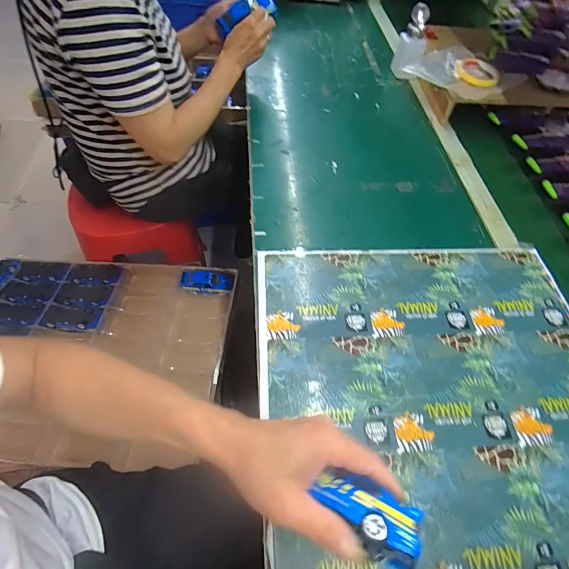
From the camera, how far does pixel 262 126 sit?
706 millimetres

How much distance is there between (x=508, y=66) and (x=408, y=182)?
1.385 feet

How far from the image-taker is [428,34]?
84.2cm

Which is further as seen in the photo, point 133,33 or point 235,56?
point 235,56

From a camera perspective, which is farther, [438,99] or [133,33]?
[438,99]

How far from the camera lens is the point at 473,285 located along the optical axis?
519 mm

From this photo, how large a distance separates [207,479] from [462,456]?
379mm

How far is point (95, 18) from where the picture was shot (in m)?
0.486

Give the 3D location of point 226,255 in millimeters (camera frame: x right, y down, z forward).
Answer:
(-239, -120, 1426)

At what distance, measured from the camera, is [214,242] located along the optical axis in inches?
57.91

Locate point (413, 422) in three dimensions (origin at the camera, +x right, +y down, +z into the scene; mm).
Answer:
(152, 163, 405)

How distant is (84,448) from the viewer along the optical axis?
68.2 centimetres

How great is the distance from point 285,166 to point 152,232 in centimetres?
43.7

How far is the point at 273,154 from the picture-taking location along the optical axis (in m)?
0.668

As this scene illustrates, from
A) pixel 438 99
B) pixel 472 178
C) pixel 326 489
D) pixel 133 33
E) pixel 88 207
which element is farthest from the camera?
pixel 88 207

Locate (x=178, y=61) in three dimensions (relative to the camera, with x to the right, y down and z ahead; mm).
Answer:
(-200, -420, 648)

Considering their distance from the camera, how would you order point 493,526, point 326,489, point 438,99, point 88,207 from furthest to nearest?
1. point 88,207
2. point 438,99
3. point 493,526
4. point 326,489

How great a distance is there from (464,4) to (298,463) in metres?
1.772

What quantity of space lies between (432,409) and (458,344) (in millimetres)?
102

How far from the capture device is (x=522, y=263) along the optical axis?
547 mm

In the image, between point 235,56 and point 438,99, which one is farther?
point 438,99

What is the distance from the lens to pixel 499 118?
0.726 metres

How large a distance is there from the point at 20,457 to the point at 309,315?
62.5cm
